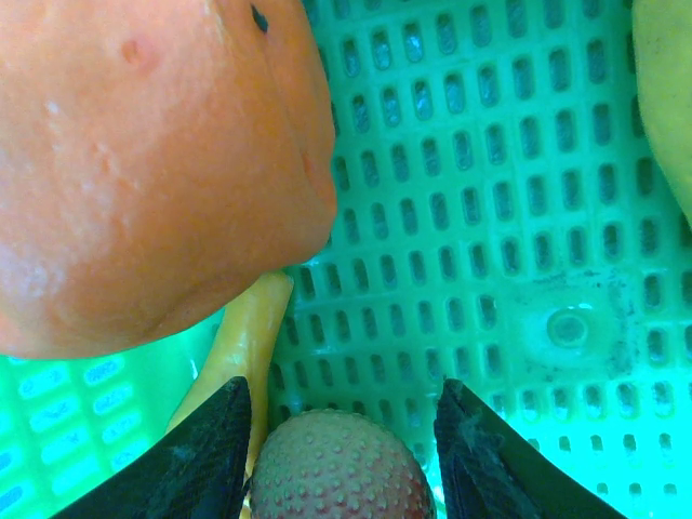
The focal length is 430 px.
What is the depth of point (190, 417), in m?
0.077
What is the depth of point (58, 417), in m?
0.089
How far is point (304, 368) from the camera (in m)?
0.106
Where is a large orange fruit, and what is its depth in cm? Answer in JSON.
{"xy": [151, 162], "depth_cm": 5.6}
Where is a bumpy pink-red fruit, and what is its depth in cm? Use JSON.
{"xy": [335, 470], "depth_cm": 7.7}
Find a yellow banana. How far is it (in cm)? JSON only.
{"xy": [243, 335], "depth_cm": 10.0}
